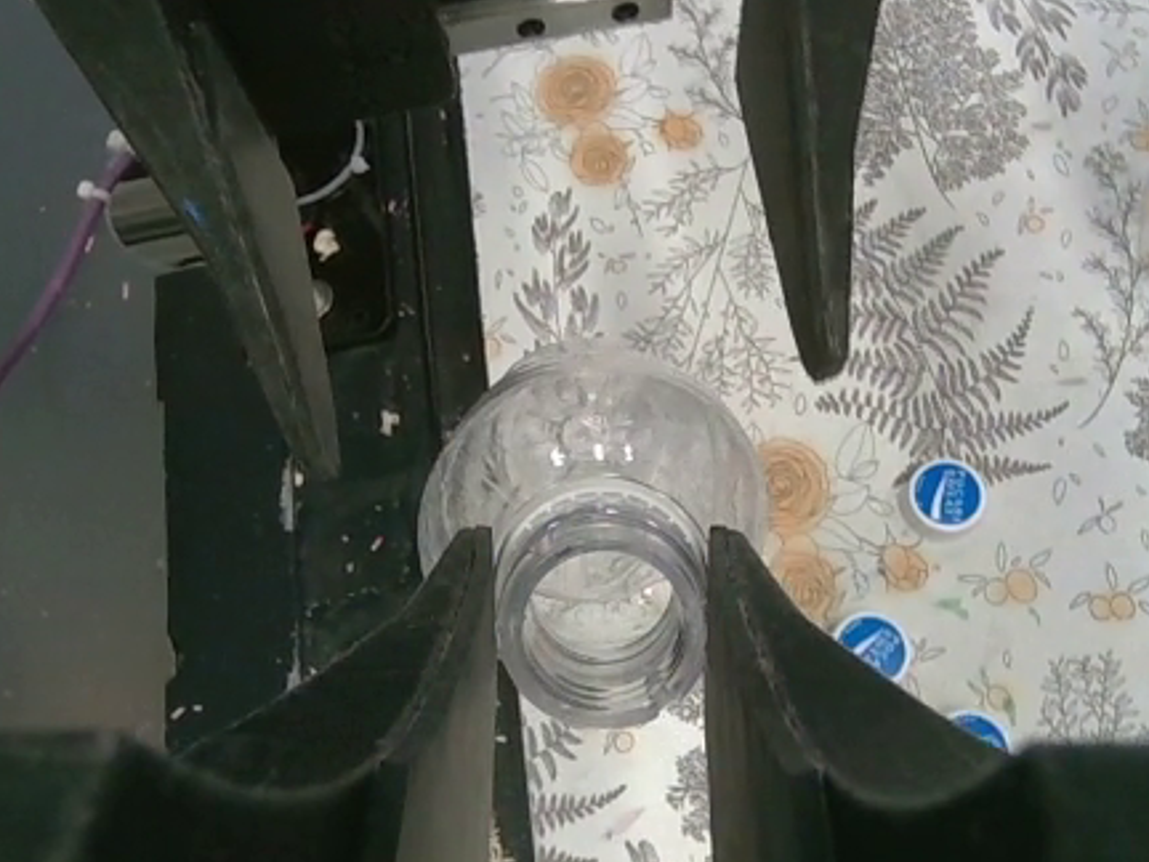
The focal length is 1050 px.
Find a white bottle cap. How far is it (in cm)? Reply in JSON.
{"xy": [942, 498], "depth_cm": 39.4}
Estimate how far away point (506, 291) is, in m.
0.463
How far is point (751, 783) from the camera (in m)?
0.079
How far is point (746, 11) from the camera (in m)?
0.197
